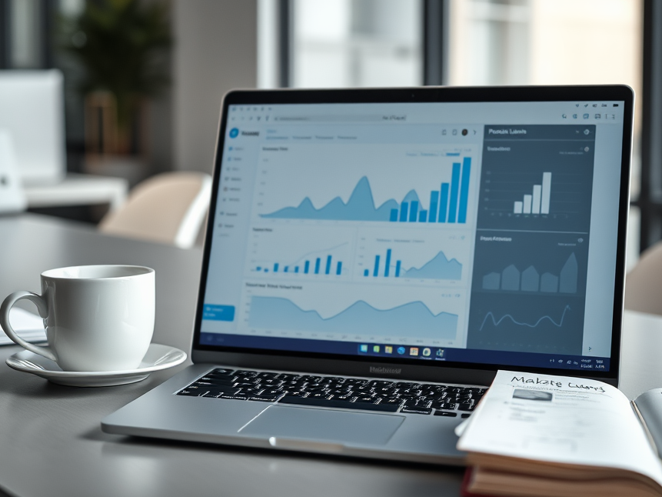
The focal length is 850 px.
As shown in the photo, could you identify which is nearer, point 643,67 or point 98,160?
point 643,67

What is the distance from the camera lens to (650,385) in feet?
2.71

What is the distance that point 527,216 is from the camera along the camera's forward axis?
31.5 inches

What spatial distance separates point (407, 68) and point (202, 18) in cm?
138

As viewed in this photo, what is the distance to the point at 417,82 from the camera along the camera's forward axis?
3.84 metres

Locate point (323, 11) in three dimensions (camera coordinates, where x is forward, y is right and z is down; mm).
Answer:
(4431, -39, -1221)

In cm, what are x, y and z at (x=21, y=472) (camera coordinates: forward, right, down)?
(61, -22, 16)

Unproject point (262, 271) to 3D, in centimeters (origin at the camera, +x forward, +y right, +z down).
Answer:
(87, -7, 2)

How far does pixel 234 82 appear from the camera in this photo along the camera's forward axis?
4.54m

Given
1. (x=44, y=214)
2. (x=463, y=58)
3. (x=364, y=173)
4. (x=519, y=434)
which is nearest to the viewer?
(x=519, y=434)

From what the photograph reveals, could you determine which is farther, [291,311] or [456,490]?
[291,311]

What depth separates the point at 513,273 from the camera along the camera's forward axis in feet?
2.60

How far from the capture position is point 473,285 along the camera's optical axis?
0.80m

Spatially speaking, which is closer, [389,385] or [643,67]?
[389,385]

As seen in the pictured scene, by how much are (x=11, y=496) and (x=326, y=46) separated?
4059 millimetres

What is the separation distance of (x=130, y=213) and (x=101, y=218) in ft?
9.42

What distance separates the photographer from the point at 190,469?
2.01 feet

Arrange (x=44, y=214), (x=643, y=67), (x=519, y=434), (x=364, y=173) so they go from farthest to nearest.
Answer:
1. (x=44, y=214)
2. (x=643, y=67)
3. (x=364, y=173)
4. (x=519, y=434)

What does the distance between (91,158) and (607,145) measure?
16.7 feet

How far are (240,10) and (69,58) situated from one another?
170 centimetres

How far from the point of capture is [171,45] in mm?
4971

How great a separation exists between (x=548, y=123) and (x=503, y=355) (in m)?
0.23

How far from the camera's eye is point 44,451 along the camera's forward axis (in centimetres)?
65
